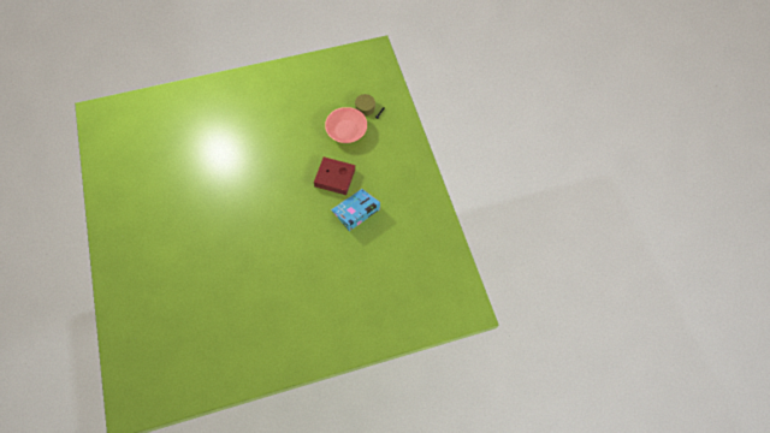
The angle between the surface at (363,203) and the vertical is 62 deg.
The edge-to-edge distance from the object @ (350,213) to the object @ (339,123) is 10.0 cm.
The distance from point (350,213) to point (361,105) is 25.4 cm.
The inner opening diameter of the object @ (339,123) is 8.3 cm.
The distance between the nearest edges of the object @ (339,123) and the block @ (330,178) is 4.0 cm.
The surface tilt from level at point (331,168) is 1 deg.
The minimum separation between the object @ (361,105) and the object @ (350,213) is 17.5 cm.
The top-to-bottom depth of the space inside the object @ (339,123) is 1.9 cm.
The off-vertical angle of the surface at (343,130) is 89 deg.
